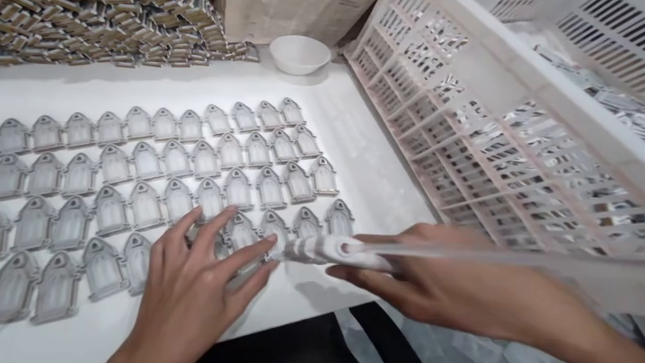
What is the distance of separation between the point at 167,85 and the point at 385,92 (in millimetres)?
372

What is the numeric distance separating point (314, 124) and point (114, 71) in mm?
364

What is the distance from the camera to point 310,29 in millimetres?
490

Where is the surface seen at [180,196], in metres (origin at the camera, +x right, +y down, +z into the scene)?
(-0.180, 0.026, 0.343)

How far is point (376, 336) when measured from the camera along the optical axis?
1.577ft

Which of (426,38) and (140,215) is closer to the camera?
(140,215)

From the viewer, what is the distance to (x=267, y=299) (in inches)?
13.27

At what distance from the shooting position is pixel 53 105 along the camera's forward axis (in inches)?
13.17

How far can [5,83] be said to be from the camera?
329 millimetres

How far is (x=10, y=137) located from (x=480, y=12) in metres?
0.592

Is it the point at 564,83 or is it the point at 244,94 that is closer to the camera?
the point at 564,83

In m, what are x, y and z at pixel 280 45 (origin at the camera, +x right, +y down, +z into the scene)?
(-0.075, -0.333, 0.467)

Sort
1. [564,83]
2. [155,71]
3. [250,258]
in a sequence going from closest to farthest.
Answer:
[564,83], [250,258], [155,71]

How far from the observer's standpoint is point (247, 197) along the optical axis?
0.371m

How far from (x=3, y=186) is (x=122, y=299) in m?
0.229

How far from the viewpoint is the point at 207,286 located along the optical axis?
26.5cm

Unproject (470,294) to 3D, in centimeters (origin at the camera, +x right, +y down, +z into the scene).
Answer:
(9.2, 9.3, 22.4)

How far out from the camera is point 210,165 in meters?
0.373

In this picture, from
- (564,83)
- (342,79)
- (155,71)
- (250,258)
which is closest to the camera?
(564,83)

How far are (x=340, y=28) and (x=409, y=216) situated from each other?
0.471 meters

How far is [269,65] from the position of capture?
50.0 centimetres

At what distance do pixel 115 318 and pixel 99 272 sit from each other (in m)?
0.058
